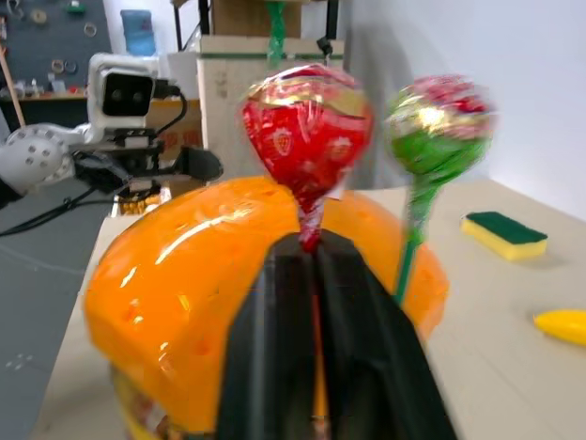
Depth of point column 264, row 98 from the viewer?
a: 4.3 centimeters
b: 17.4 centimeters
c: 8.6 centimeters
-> c
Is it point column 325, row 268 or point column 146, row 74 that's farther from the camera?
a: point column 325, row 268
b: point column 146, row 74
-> b
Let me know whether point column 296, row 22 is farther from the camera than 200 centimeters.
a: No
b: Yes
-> a
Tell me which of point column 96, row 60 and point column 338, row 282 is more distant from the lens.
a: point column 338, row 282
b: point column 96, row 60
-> b
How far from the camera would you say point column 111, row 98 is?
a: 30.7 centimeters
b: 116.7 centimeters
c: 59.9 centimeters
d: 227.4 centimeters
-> a
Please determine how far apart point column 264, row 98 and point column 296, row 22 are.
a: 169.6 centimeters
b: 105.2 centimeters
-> b
